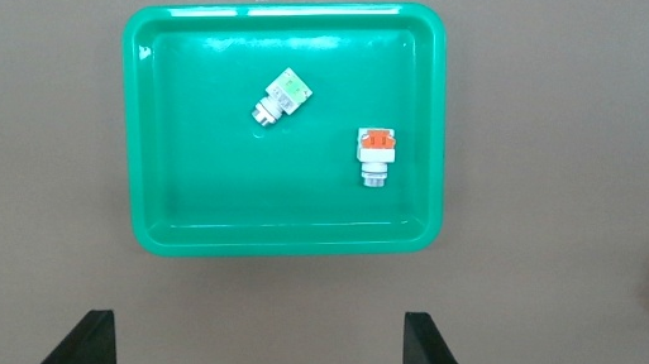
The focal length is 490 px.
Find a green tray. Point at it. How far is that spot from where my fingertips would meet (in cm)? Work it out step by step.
Where the fingertips would meet: at (261, 323), depth ≈ 16.4 cm
Green tray: at (211, 183), depth ≈ 54.3 cm
Ahead = object depth - fingertip depth = 54.3 - 16.4 = 37.9 cm
Right of the fingertips ≈ -7.9 cm
Down from the fingertips ≈ -1.2 cm
Straight-line distance = √(ahead² + right² + down²) = √(37.9² + (-7.9)² + (-1.2)²) = 38.7 cm
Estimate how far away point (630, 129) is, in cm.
54.4
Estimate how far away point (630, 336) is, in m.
0.577
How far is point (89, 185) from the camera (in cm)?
54.3
